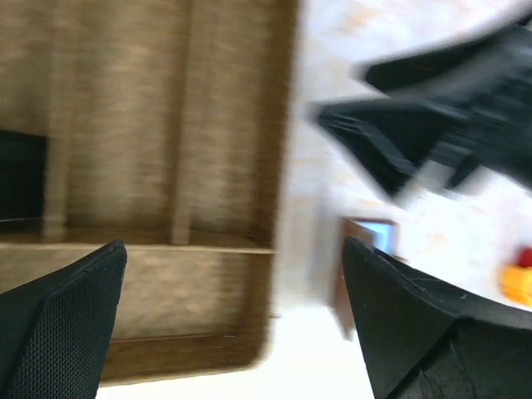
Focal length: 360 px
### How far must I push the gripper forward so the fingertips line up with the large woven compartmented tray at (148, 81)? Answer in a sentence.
The remaining forward travel before the fingers are even with the large woven compartmented tray is 18.8 cm.

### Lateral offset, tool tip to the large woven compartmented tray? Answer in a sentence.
With respect to the gripper tips, the lateral displacement of the large woven compartmented tray is 7.4 cm to the left.

